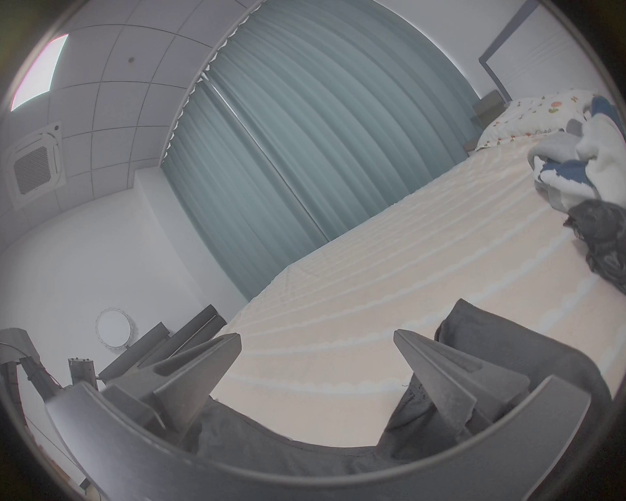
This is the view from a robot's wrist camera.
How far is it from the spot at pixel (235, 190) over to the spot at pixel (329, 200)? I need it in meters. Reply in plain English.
It's about 1.05 m.

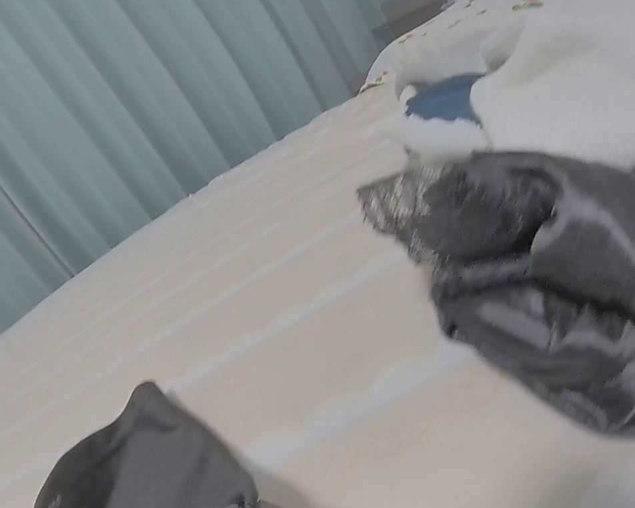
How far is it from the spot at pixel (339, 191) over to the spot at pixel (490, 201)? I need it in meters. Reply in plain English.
It's about 0.24 m.

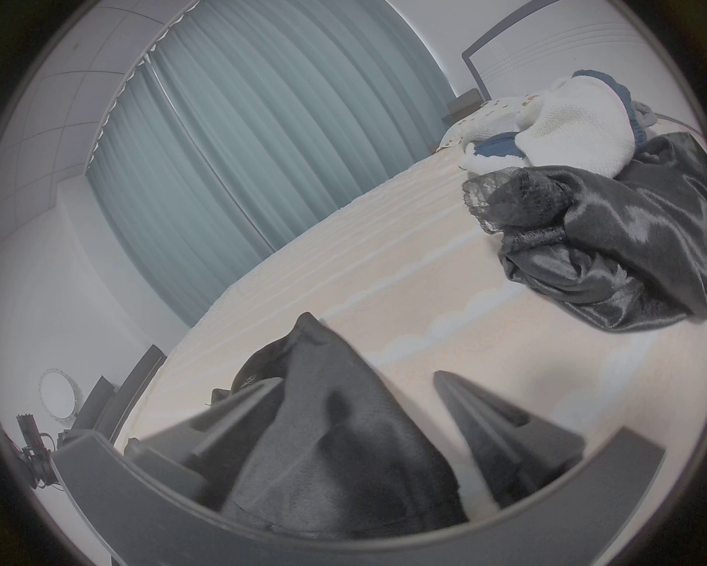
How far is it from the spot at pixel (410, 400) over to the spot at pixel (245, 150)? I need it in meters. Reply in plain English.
It's about 1.55 m.

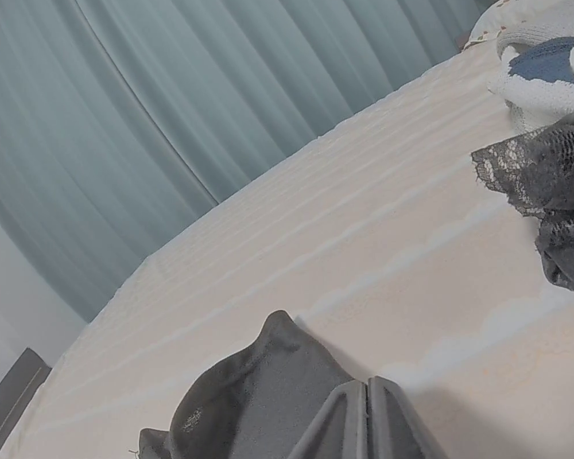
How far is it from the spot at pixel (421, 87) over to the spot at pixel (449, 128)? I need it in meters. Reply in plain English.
It's about 0.41 m.

